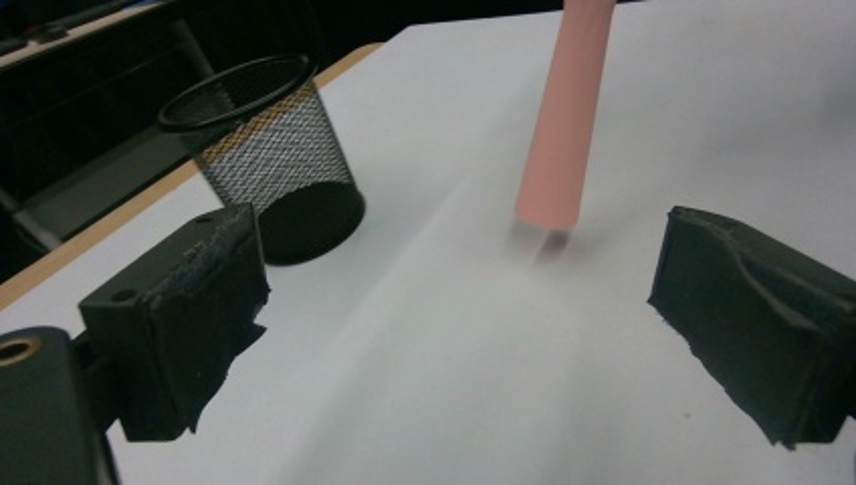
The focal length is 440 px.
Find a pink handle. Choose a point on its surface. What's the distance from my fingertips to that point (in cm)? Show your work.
Where the fingertips would meet: pixel (467, 250), depth ≈ 11.2 cm
Pink handle: pixel (560, 112), depth ≈ 19.0 cm
Ahead = object depth − fingertip depth = 19.0 − 11.2 = 7.8 cm
Right of the fingertips ≈ 4.8 cm
Down from the fingertips ≈ -5.9 cm
Total distance = √(ahead² + right² + down²) = √(7.8² + 4.8² + (-5.9)²) = 10.9 cm
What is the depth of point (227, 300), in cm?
7.9
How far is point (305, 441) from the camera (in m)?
0.18
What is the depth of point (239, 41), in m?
1.69
